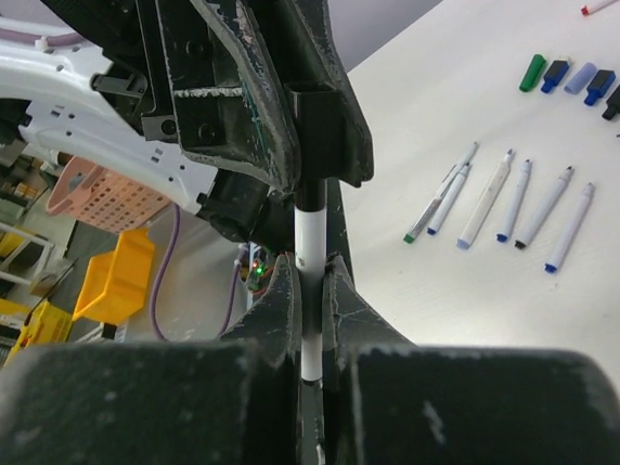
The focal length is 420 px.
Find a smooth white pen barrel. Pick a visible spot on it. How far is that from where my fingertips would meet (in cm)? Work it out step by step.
Where the fingertips would meet: pixel (315, 261), depth ≈ 14.9 cm
Smooth white pen barrel: pixel (565, 240), depth ≈ 34.4 cm
Ahead = object depth − fingertip depth = 34.4 − 14.9 = 19.5 cm
Right of the fingertips ≈ 20.2 cm
Down from the fingertips ≈ 0.5 cm
Total distance = √(ahead² + right² + down²) = √(19.5² + 20.2² + 0.5²) = 28.1 cm
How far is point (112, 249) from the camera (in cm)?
336.7
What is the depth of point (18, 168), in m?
5.247
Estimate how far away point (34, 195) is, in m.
4.911
